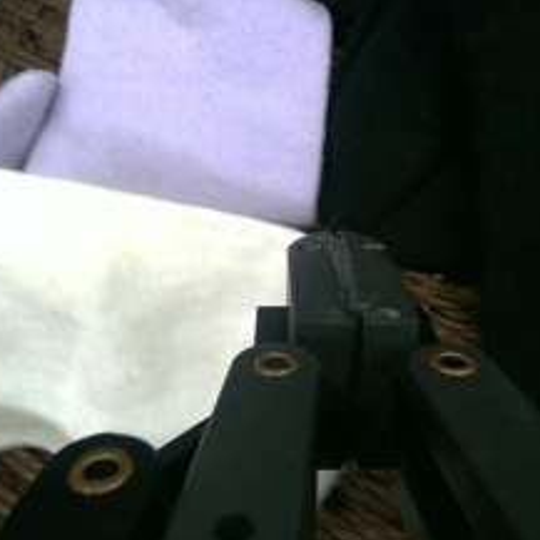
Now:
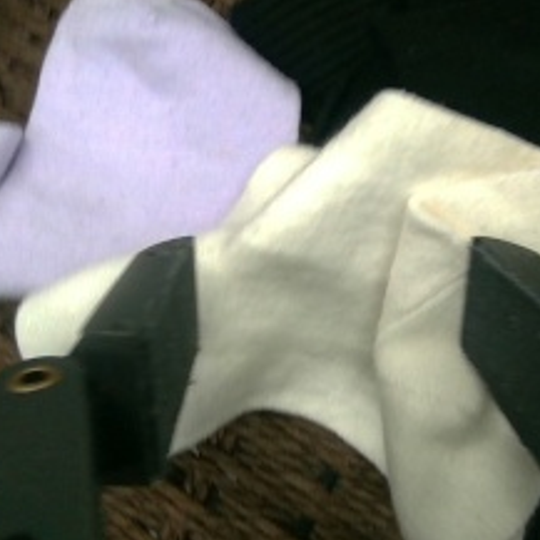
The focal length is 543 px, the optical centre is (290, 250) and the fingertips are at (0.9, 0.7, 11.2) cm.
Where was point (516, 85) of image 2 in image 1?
out of view
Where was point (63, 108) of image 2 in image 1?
[94, 50]
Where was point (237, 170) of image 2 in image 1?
[269, 100]
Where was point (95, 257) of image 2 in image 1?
[135, 202]
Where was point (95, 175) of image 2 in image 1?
[130, 116]
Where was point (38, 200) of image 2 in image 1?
[77, 145]
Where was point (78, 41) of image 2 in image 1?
out of view
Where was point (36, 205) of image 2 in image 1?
[75, 150]
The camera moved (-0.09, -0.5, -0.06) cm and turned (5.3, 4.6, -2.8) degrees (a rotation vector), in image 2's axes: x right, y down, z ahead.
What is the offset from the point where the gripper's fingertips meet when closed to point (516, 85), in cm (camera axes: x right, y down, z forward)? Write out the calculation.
Same point in image 1: out of view, so can't triangulate
Estimated depth ~ 11.8 cm
Right of the camera = (x - centre x) * depth / focal length = (516 - 290) * 11.8 / 543 = 4.9 cm
Down from the camera = (y - centre y) * depth / focal length = (85 - 250) * 11.8 / 543 = -3.6 cm
From the fingertips = (right, down, depth) - fingertips = (4.9, -3.6, 11.8) - (0.9, 0.7, 11.2) = (4.0, -4.3, 0.6) cm
Would closing now pinch that exact spot? no
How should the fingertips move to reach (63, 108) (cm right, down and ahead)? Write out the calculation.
Same point in image 1: (94, 50)
Lens distortion: small
With the camera's turn undone = (94, 50) rotated by (-5.3, -4.6, 2.8) degrees = (59, 90)
Parallax in y = 90 - 108 = -18 px
Pixels from centre = 90 - 250 = -160 px
Depth = (focal length * move down - pixels from centre * move ahead) / parallax = (543 * (-0.5) - (-160) * (-0.06)) / (-18) = (-271.5 - 9.6) / (-18) = -281.1 / (-18) = 15.6 cm
Right of the camera = (x - centre x) * depth / focal length = (63 - 290) * 15.6 / 543 = -6.5 cm
Down from the camera = (y - centre y) * depth / focal length = (108 - 250) * 15.6 / 543 = -4.1 cm
From the fingertips = (right, down, depth) - fingertips = (-6.5, -4.1, 15.6) - (0.9, 0.7, 11.2) = (-7.4, -4.8, 4.4) cm
Would closing now pinch that exact spot? no
